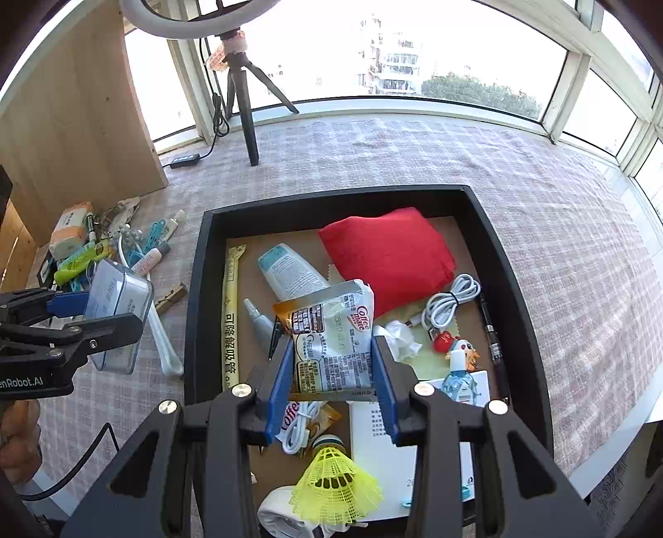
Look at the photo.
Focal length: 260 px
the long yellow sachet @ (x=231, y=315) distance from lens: 24.1 cm
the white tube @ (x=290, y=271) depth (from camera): 23.9 cm
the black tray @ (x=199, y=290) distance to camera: 21.2 cm
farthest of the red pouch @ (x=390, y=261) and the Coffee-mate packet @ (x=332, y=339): the red pouch
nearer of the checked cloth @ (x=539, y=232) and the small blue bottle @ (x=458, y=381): the small blue bottle
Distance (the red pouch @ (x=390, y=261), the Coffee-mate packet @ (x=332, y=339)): 12.4 cm
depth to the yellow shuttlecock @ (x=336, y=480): 14.2 cm
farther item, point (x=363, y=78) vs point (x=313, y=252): point (x=363, y=78)
